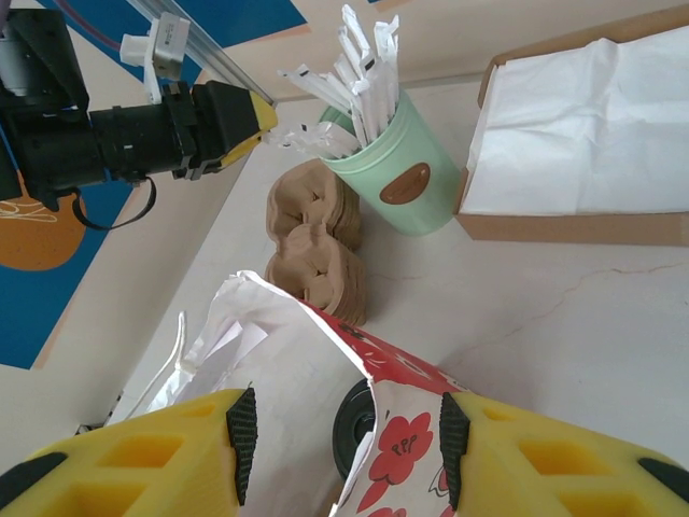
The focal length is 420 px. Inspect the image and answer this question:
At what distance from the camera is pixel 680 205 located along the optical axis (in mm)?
310

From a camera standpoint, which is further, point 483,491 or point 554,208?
point 554,208

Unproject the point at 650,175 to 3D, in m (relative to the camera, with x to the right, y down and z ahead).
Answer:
(0.247, -0.067, 0.335)

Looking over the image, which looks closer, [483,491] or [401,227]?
[483,491]

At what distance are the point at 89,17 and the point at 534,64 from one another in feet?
2.169

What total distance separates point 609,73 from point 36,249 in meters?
0.813

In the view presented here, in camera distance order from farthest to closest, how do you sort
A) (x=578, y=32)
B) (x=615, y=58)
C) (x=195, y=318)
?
(x=195, y=318) → (x=578, y=32) → (x=615, y=58)

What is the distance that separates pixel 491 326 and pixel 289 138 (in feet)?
0.846

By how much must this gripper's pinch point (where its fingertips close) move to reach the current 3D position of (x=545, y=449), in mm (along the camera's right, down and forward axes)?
(33, -1, -23)

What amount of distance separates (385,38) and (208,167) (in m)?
0.193

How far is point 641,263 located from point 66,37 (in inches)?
18.87

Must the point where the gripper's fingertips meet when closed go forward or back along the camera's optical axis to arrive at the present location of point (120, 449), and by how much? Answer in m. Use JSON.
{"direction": "back", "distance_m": 0.026}

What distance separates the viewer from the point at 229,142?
0.354 m

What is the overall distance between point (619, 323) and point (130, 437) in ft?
1.254

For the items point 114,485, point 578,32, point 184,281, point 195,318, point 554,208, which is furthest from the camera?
point 184,281

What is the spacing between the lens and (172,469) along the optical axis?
0.199 ft

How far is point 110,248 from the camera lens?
0.755 metres

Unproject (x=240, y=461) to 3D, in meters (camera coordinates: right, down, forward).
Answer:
(-0.020, 0.040, 0.084)

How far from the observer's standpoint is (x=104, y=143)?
0.319 metres

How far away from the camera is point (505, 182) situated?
0.411 meters

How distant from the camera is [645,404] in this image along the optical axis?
0.314 metres

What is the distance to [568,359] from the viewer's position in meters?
0.357

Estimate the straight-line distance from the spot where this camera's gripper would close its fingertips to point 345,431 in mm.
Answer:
239

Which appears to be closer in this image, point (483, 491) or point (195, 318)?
point (483, 491)

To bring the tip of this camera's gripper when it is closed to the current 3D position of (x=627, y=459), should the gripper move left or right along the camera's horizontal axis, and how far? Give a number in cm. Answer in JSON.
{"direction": "right", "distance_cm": 4.2}

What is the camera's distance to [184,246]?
2.826 ft

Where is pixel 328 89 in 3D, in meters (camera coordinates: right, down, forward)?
(-0.014, -0.176, 0.440)
